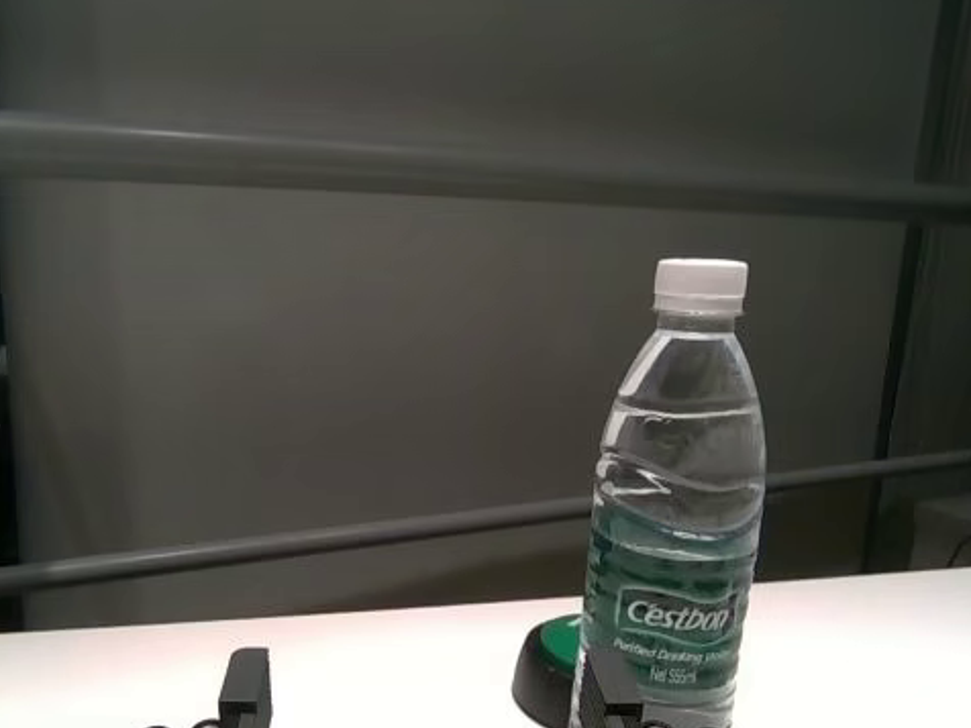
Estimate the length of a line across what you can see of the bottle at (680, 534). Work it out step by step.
Physical size ≈ 6.1 cm
Opposite edges: (592, 525), (758, 543)
Size in the image = √((758 − 592)² + (543 − 525)²) = 167 px
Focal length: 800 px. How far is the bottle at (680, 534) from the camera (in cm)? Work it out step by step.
Depth = focal length × physical size / size in the image = 800 × 6.1 / 167 = 29.2 cm
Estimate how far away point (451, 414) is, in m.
1.01
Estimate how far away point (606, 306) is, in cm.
106.3
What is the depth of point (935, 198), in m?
0.97
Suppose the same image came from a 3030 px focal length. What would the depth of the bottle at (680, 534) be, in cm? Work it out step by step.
Depth = focal length × physical size / size in the image = 3030 × 6.1 / 167 = 110.7 cm
